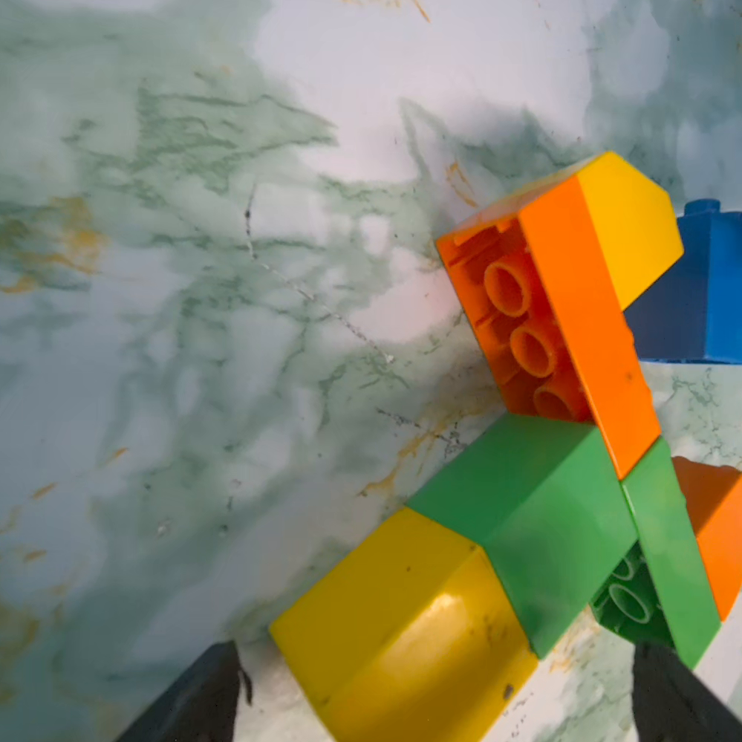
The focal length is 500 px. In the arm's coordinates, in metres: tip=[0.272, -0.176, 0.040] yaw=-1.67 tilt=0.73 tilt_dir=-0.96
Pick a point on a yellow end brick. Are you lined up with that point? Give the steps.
Yellow end brick: at (399, 665)
Spot straight below the gripper: (425, 670)
Offset right in the image ≈ -0.006 m
Offset up in the image ≈ 0.003 m
Image right, in the arm's axes = (cos(yaw), sin(yaw)) = (cos(-1.67), sin(-1.67)) = (-0.099, -0.995)
Image up, in the arm's axes = (-sin(yaw), cos(yaw)) = (0.995, -0.099)
Move = offset right · image right + offset up · image up = -0.006 · (-0.099, -0.995) + 0.003 · (0.995, -0.099) = (0.004, 0.006) m
Goal = tip + move = (0.272, -0.176) + (0.004, 0.006) = (0.276, -0.170) m
Length of the move = √(0.004² + 0.006²) = 0.007 m
Lined up (within 0.02 m)? 0.007 < 0.02, so yes
